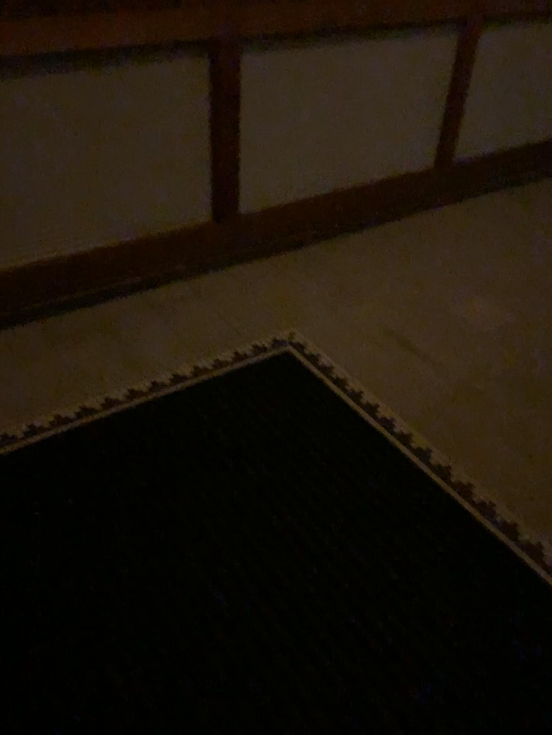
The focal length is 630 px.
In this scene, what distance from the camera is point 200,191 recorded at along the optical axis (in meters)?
2.49

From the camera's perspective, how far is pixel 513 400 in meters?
2.06

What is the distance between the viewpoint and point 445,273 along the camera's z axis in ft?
8.92

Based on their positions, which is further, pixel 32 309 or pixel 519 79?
pixel 519 79

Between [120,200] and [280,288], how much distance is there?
704 millimetres

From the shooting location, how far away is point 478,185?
11.1 ft

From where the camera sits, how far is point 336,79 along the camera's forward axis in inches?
102

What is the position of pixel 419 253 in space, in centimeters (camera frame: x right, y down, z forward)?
(65, -52, 286)

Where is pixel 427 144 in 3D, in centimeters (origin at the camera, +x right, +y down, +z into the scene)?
(75, -110, 308)

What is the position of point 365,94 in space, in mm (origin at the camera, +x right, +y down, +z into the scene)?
(390, -1187, 2716)

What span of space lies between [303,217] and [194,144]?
69 centimetres

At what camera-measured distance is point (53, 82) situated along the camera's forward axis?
197 centimetres

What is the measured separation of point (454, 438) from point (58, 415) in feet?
3.94

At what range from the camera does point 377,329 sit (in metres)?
2.34

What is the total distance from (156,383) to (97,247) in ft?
2.15

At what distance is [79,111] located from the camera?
206cm

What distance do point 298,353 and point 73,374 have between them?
76 centimetres

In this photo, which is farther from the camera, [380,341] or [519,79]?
[519,79]

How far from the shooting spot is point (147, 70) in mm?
2106

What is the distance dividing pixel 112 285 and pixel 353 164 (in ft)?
4.14
